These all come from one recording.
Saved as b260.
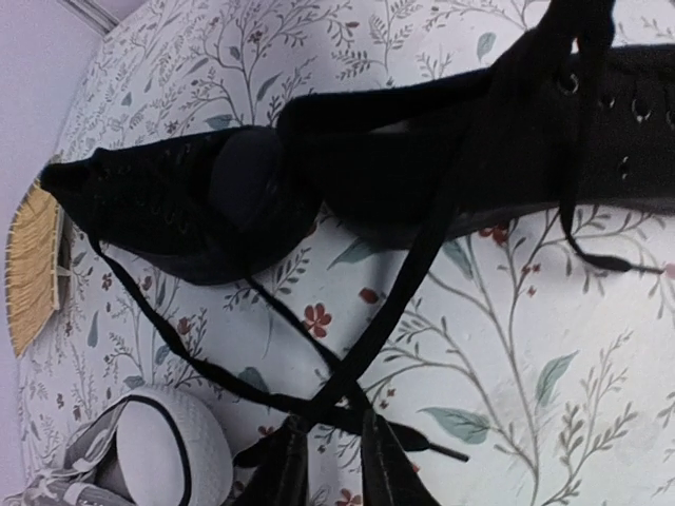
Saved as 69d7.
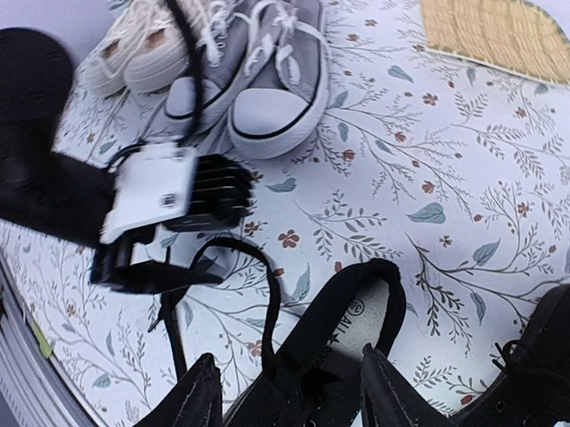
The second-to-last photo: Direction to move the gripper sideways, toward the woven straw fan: left.
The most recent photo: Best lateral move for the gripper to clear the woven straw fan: left.
